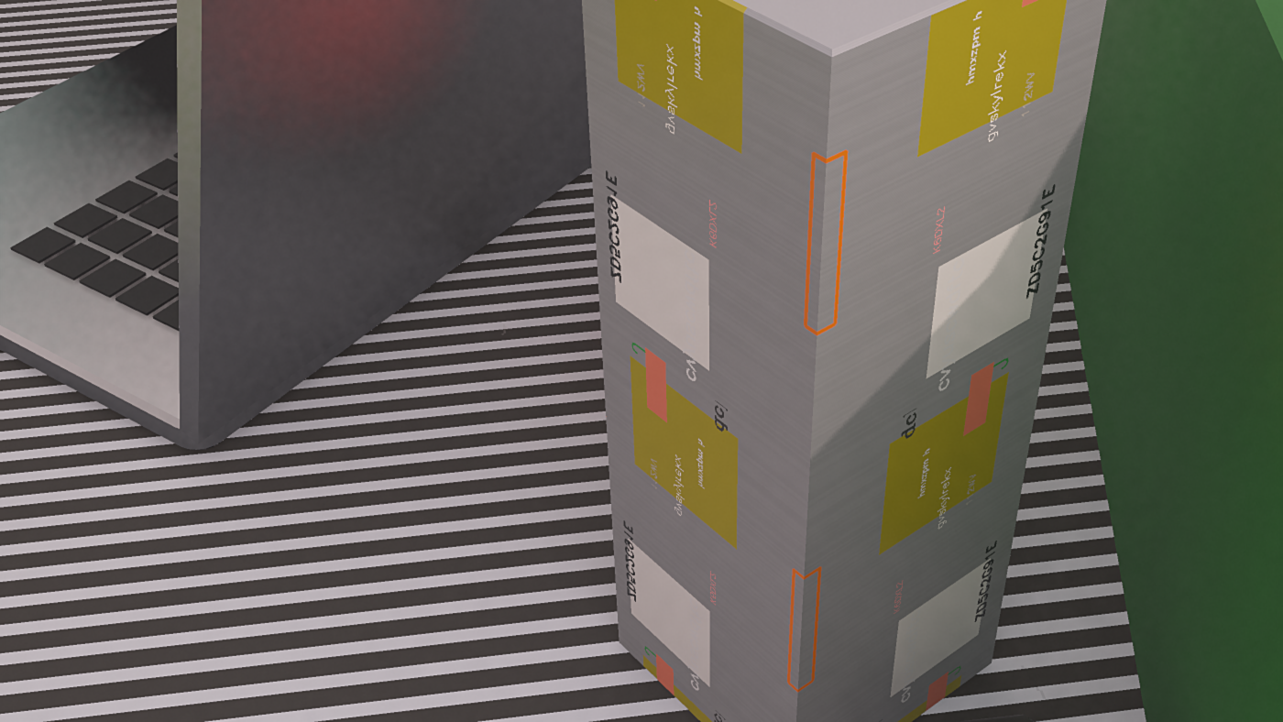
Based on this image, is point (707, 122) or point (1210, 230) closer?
point (707, 122)

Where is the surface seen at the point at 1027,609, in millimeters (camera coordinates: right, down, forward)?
(105, 67, 410)

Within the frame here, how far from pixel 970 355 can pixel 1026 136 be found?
0.160 feet

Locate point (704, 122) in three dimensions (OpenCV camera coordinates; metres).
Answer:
(0.011, -0.043, 0.274)

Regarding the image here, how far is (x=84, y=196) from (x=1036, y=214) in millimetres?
395

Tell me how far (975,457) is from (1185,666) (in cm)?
7.0

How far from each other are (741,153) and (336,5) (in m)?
0.161

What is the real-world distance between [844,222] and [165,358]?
29.7 cm

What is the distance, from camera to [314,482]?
459mm

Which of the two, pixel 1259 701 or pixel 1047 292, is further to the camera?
pixel 1047 292

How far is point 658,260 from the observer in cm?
30.7

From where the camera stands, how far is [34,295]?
20.44 inches

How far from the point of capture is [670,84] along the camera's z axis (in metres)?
0.278

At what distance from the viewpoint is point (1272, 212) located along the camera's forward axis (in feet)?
0.972

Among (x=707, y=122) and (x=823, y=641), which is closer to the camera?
(x=707, y=122)

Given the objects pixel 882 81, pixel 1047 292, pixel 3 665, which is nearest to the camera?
pixel 882 81

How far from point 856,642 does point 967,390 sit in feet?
0.214

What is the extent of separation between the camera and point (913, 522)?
1.085ft

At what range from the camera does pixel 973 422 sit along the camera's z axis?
326mm

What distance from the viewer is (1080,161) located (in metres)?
0.519

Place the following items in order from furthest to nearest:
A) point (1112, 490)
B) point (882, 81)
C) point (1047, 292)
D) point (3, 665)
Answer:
point (1112, 490), point (3, 665), point (1047, 292), point (882, 81)

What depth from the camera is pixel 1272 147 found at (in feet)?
0.979

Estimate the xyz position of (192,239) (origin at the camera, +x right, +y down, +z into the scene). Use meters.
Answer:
(-0.118, -0.032, 0.399)
